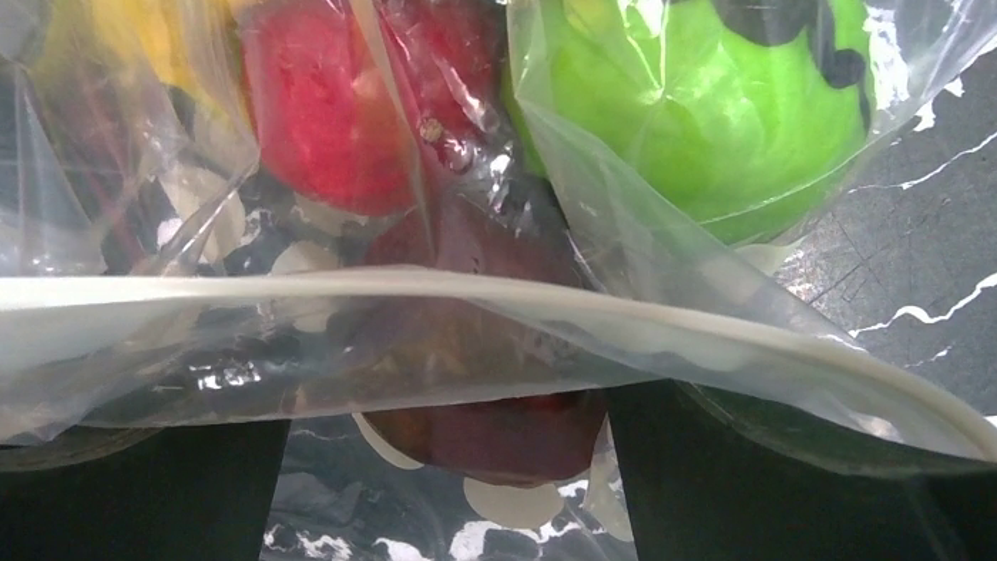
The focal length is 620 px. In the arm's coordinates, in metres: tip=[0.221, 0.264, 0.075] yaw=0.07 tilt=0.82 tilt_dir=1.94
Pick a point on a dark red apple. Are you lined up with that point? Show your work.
Dark red apple: at (352, 143)
Going straight down, the gripper lands at: (506, 283)
Error right in the picture ≈ -0.011 m
Error up in the picture ≈ 0.042 m
Picture right, in the arm's axes = (cos(yaw), sin(yaw)) = (cos(0.07), sin(0.07)) = (0.998, 0.070)
Picture up, in the arm's axes = (-sin(yaw), cos(yaw)) = (-0.070, 0.998)
Move = error right × picture right + error up × picture up = -0.011 × (0.998, 0.070) + 0.042 × (-0.070, 0.998) = (-0.014, 0.041) m
Target = tip + move = (0.221, 0.264) + (-0.014, 0.041) = (0.207, 0.305) m
Distance to move = √((-0.014)² + 0.041²) = 0.043 m
Lined up (within 0.02 m)? 0.043 ≥ 0.02, so no
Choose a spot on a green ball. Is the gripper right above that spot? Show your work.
Green ball: at (701, 61)
Going straight down, the gripper lands at: (506, 283)
Error right in the picture ≈ 0.054 m
Error up in the picture ≈ 0.055 m
Picture right, in the arm's axes = (cos(yaw), sin(yaw)) = (cos(0.07), sin(0.07)) = (0.998, 0.070)
Picture up, in the arm's axes = (-sin(yaw), cos(yaw)) = (-0.070, 0.998)
Move = error right × picture right + error up × picture up = 0.054 × (0.998, 0.070) + 0.055 × (-0.070, 0.998) = (0.050, 0.059) m
Target = tip + move = (0.221, 0.264) + (0.050, 0.059) = (0.271, 0.323) m
Distance to move = √(0.050² + 0.059²) = 0.077 m
Lined up (within 0.02 m)? 0.077 ≥ 0.02, so no
